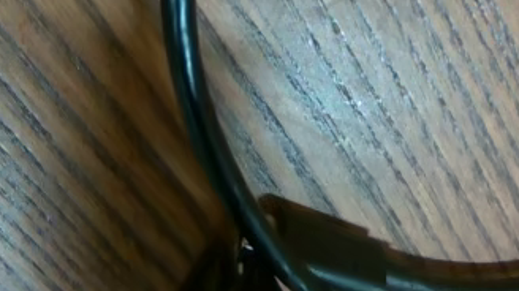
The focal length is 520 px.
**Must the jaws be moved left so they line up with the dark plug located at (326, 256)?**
no

